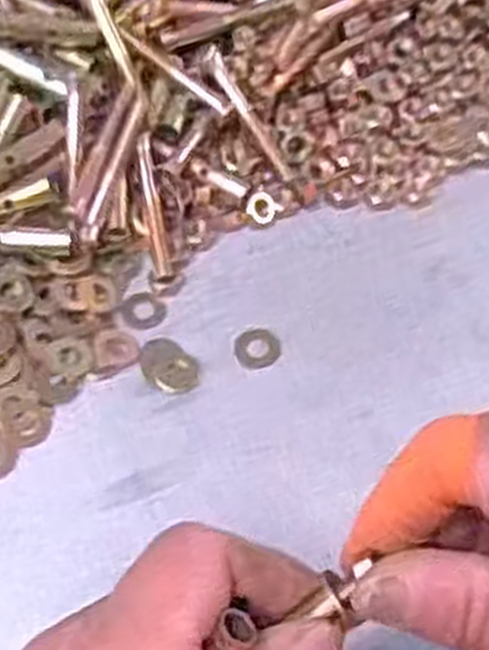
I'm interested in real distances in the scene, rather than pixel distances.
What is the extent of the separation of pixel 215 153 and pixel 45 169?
2.72 inches

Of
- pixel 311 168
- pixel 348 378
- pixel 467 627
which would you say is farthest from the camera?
pixel 311 168

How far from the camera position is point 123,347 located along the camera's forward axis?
0.376m

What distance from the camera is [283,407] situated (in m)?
0.365

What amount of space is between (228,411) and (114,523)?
58 millimetres

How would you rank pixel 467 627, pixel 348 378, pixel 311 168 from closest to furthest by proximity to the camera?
pixel 467 627 → pixel 348 378 → pixel 311 168

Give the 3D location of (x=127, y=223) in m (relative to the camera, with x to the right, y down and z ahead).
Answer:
(-0.045, -0.038, 0.398)

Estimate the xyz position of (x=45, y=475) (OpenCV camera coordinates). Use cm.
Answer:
(-6.8, 5.1, 34.7)

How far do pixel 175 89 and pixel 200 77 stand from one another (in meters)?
0.012

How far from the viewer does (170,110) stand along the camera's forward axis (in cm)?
41.8

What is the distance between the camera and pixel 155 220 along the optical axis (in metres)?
0.396

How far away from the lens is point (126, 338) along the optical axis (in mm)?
378

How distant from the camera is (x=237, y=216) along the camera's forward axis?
16.14 inches

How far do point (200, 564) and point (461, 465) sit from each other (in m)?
0.065

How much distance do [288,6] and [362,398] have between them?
6.72 inches

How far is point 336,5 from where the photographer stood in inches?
17.73

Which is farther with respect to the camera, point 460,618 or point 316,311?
point 316,311

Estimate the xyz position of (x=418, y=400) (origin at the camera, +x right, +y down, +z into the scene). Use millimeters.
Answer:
(61, 27, 365)

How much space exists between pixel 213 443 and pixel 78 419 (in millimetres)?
49

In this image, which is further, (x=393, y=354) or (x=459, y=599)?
(x=393, y=354)

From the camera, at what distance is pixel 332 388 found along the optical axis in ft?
1.212

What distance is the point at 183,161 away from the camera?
1.341 ft
